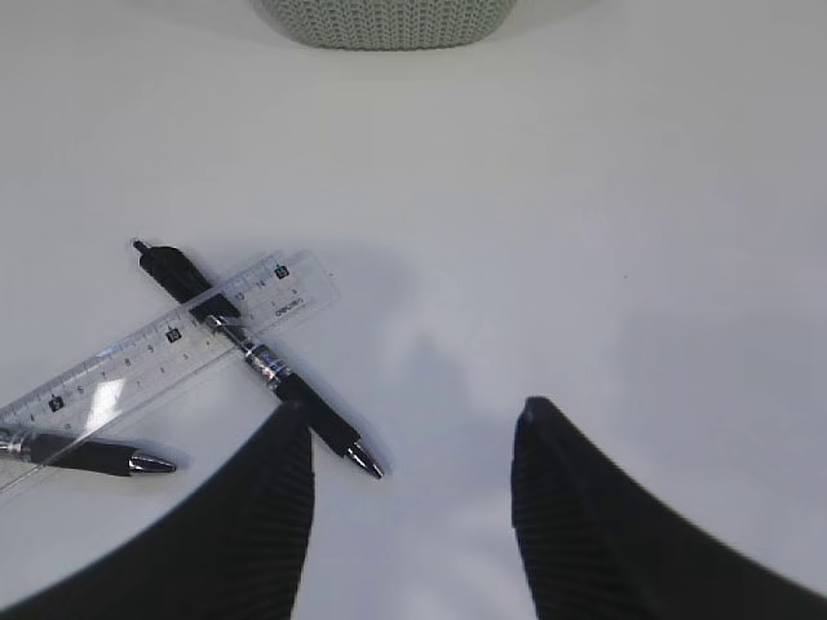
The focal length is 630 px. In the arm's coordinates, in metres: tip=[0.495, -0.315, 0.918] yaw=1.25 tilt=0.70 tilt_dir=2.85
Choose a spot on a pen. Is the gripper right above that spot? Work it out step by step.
Pen: pixel (21, 444)
Where the gripper would land: (410, 443)
Gap right in the image ≈ -0.148 m
Gap up in the image ≈ 0.000 m
Image right, in the arm's axes = (cos(yaw), sin(yaw)) = (cos(1.25), sin(1.25)) = (0.315, 0.949)
Image up, in the arm's axes = (-sin(yaw), cos(yaw)) = (-0.949, 0.315)
Move = gap right × image right + gap up × image up = -0.148 × (0.315, 0.949) + 0.000 × (-0.949, 0.315) = (-0.047, -0.140) m
New position = tip + move = (0.495, -0.315) + (-0.047, -0.140) = (0.448, -0.455) m
Length of the move = √((-0.047)² + (-0.140)²) = 0.148 m
Lined up (within 0.02 m)? 0.148 ≥ 0.02, so no
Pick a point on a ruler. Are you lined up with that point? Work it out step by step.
Ruler: pixel (279, 291)
Where the gripper would land: (410, 443)
Gap right in the image ≈ -0.054 m
Gap up in the image ≈ 0.062 m
Image right, in the arm's axes = (cos(yaw), sin(yaw)) = (cos(1.25), sin(1.25)) = (0.315, 0.949)
Image up, in the arm's axes = (-sin(yaw), cos(yaw)) = (-0.949, 0.315)
Move = gap right × image right + gap up × image up = -0.054 × (0.315, 0.949) + 0.062 × (-0.949, 0.315) = (-0.076, -0.032) m
New position = tip + move = (0.495, -0.315) + (-0.076, -0.032) = (0.419, -0.347) m
Length of the move = √((-0.076)² + (-0.032)²) = 0.082 m
Lined up (within 0.02 m)? 0.082 ≥ 0.02, so no
